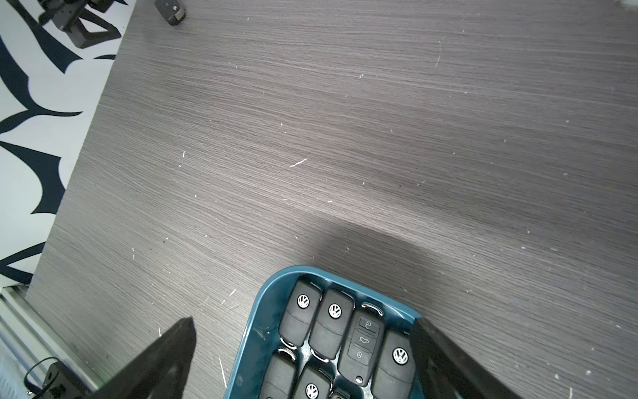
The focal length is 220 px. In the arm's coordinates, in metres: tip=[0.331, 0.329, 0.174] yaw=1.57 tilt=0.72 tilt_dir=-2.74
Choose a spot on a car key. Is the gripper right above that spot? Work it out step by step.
Car key: at (337, 304)
Going straight down, the gripper lands at: (348, 290)
Gap right in the image ≈ -0.017 m
Gap up in the image ≈ -0.018 m
Image right, in the arm's axes = (cos(yaw), sin(yaw)) = (cos(1.57), sin(1.57)) = (0.001, 1.000)
Image up, in the arm's axes = (-sin(yaw), cos(yaw)) = (-1.000, 0.001)
Move = gap right × image right + gap up × image up = -0.017 × (0.001, 1.000) + (-0.018) × (-1.000, 0.001) = (0.018, -0.017) m
New position = tip + move = (0.331, 0.329) + (0.018, -0.017) = (0.349, 0.312) m
Length of the move = √(0.018² + (-0.017)²) = 0.025 m
Lined up (within 0.02 m)? 0.025 ≥ 0.02, so no
